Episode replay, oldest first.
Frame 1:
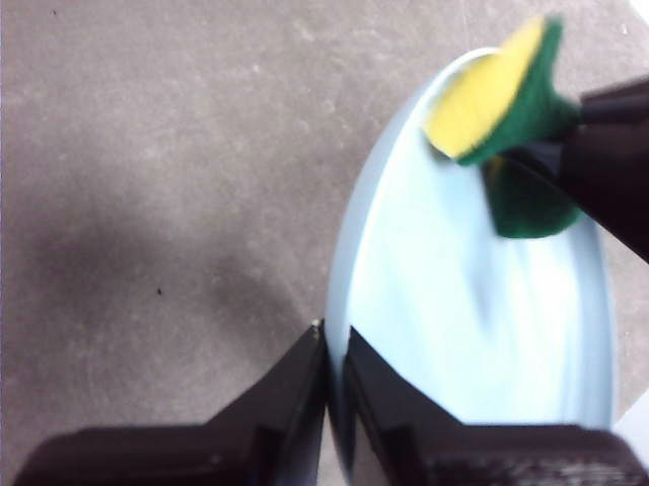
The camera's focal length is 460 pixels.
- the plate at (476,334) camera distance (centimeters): 17.9
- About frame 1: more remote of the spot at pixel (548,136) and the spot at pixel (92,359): spot at pixel (92,359)
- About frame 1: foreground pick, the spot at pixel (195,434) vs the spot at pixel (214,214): spot at pixel (195,434)
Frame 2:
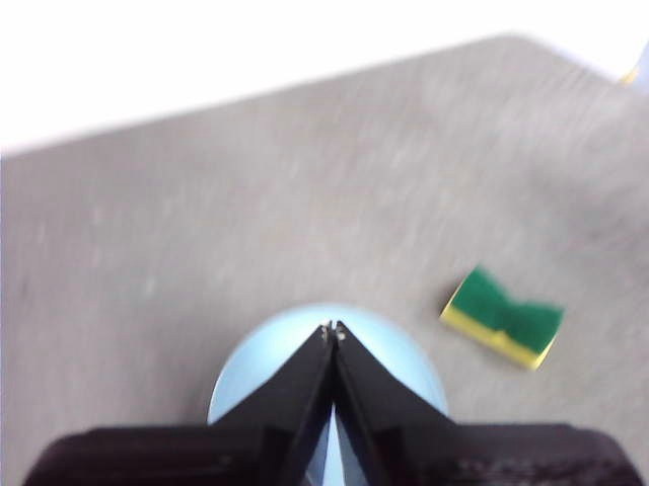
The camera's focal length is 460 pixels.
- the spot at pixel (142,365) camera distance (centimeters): 43.9
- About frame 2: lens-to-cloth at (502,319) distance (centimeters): 45.8
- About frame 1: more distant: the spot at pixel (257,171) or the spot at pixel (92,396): spot at pixel (257,171)
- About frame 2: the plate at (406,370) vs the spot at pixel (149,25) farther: spot at pixel (149,25)
